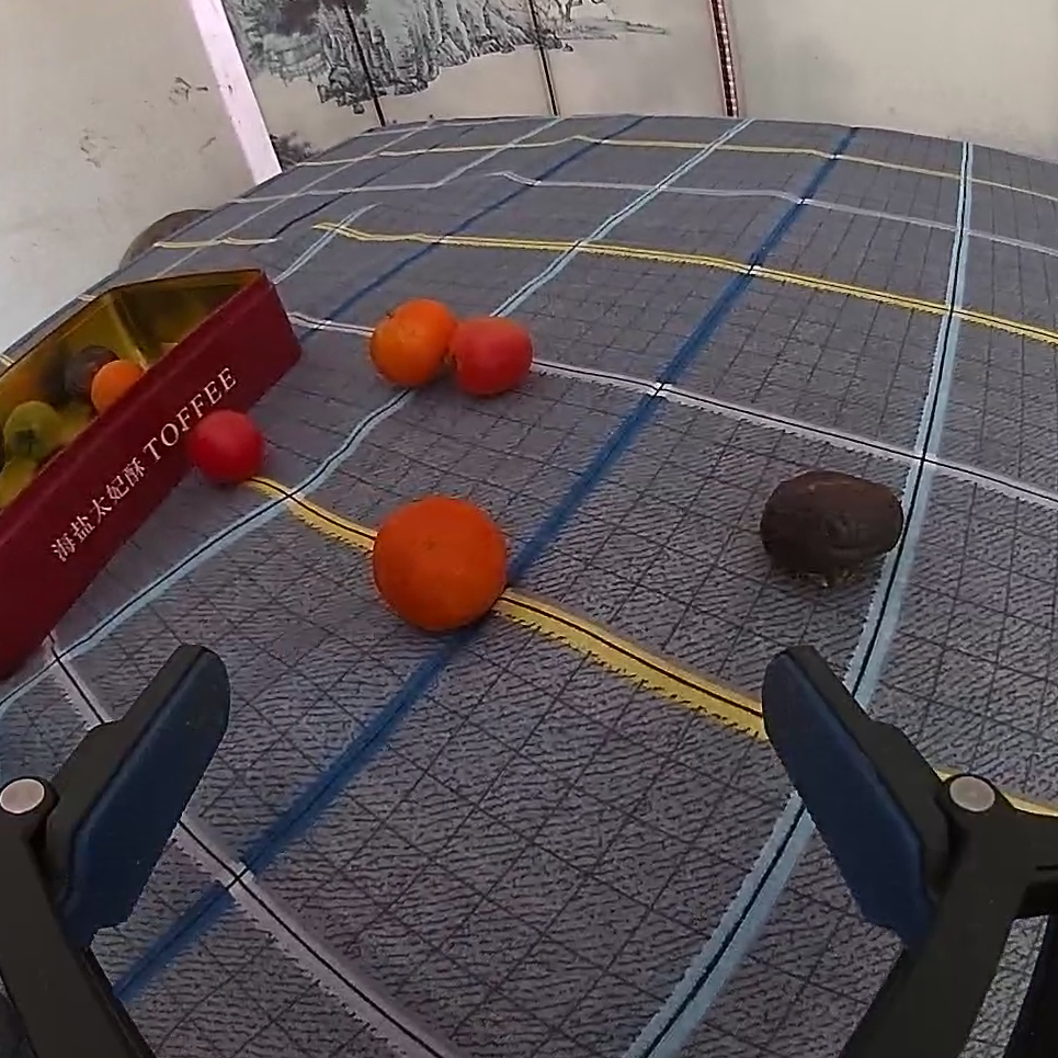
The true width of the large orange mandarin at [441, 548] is 38 millimetres.
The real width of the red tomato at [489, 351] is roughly 33 millimetres.
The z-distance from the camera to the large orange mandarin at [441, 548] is 185 millimetres.
